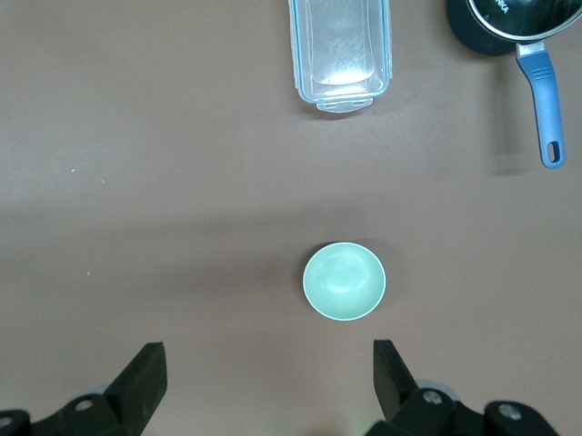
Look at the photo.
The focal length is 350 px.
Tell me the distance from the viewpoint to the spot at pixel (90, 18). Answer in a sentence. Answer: It's 58.5 centimetres away.
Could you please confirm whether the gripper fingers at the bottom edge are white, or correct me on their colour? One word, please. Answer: Black
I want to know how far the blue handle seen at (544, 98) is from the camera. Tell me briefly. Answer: Roughly 47.5 centimetres from the viewpoint.
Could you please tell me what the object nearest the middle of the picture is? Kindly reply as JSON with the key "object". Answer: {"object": "bowl"}
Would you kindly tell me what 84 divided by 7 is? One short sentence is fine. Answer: 84 divided by 7 is 12.
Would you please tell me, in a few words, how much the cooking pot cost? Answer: Sorry, the photo can't show that.
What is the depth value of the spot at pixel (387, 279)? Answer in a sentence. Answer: I'd estimate 62.6 centimetres.
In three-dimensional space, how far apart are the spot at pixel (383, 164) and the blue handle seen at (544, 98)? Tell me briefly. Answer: Looks like 23.6 centimetres.
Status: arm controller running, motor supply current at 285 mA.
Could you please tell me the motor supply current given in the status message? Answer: The motor supply current is 285 mA.
